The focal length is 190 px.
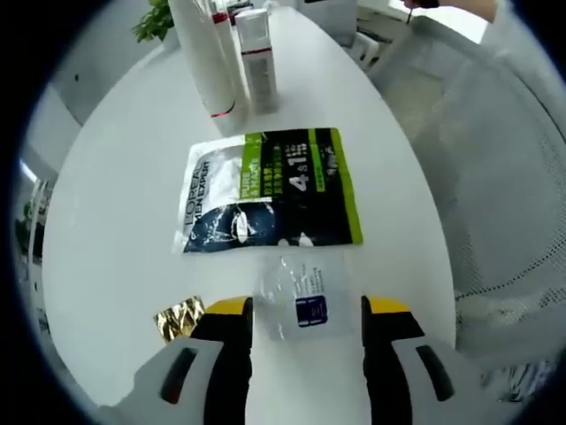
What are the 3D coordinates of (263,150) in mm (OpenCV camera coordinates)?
(-35, -63, 166)

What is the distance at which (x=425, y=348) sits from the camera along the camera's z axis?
4.9cm

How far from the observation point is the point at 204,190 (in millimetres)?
154

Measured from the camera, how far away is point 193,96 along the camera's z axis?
21.7 centimetres

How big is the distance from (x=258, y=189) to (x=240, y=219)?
29 millimetres

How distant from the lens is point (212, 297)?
0.127 m

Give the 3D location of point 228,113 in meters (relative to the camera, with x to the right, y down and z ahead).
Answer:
(-0.070, -0.101, 0.151)

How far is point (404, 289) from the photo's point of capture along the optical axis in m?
0.129

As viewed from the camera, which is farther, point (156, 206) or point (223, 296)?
point (156, 206)

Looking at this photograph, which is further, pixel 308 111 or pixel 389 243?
pixel 308 111

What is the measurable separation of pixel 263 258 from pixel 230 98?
145mm

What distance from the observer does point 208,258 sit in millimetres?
137

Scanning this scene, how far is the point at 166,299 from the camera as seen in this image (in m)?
0.124

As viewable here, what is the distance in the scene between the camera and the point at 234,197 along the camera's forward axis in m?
0.150

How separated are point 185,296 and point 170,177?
124 millimetres

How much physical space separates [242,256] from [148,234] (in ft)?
0.364

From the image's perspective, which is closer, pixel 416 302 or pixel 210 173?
pixel 416 302

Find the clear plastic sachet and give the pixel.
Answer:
(301,297)
